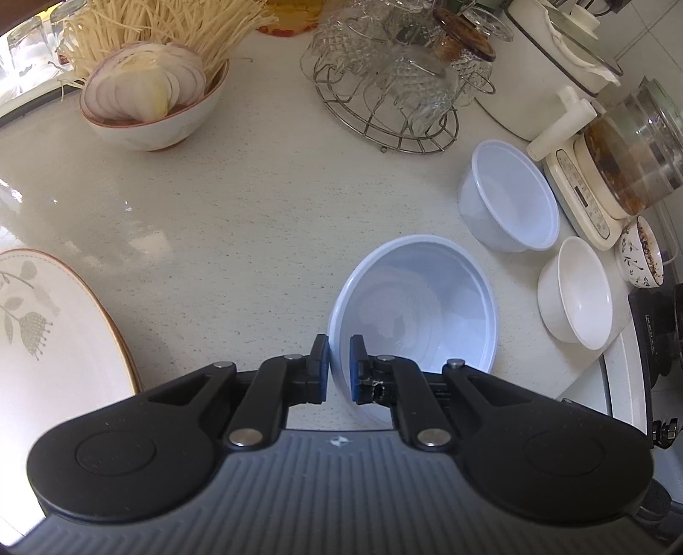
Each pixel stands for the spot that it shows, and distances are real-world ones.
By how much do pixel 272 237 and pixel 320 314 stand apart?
0.066 metres

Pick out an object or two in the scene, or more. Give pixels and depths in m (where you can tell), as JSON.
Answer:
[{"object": "pale blue plastic bowl", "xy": [418, 299], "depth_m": 0.209}, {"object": "white ceramic bowl", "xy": [574, 290], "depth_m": 0.305}, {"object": "small floral cup", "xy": [643, 256]}]

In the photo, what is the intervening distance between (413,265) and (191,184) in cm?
17.7

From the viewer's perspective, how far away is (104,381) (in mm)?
147

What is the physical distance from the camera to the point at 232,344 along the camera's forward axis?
19.9 cm

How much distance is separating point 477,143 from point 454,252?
0.232m

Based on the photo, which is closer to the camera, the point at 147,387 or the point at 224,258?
the point at 147,387

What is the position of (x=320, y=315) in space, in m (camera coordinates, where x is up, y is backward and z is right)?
(-0.033, -0.222, -0.014)

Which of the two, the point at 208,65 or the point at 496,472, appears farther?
the point at 208,65

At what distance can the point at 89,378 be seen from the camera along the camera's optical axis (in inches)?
5.70

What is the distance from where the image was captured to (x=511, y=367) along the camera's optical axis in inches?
10.08

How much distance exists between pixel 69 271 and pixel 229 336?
0.113 metres

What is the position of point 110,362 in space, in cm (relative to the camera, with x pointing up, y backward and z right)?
(-5.4, -14.1, -13.2)

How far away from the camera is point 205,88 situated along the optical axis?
0.612 feet

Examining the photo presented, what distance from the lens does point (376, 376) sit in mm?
104

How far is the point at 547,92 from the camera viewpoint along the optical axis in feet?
0.947

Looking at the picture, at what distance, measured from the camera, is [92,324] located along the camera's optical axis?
146 mm

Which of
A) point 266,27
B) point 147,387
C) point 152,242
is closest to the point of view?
point 147,387
